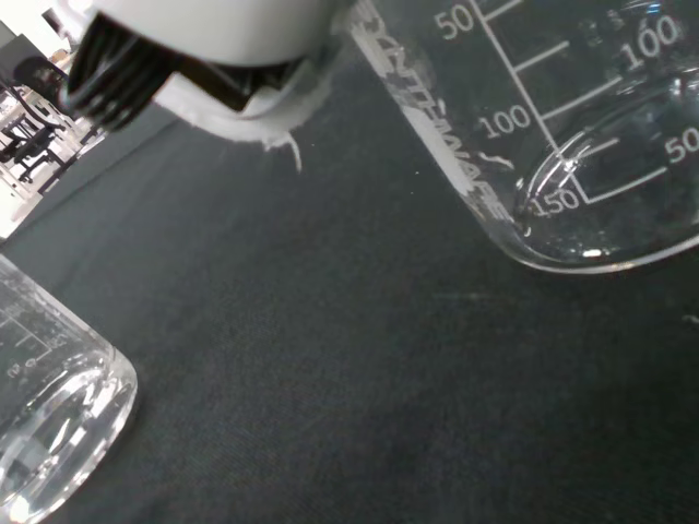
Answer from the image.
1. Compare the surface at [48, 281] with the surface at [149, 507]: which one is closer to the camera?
The surface at [149, 507].
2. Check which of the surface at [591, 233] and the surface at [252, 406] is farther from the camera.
The surface at [252, 406].
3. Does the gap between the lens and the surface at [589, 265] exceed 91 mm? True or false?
True.
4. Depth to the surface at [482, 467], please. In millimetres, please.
110 mm.
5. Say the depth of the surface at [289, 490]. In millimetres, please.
135 mm.
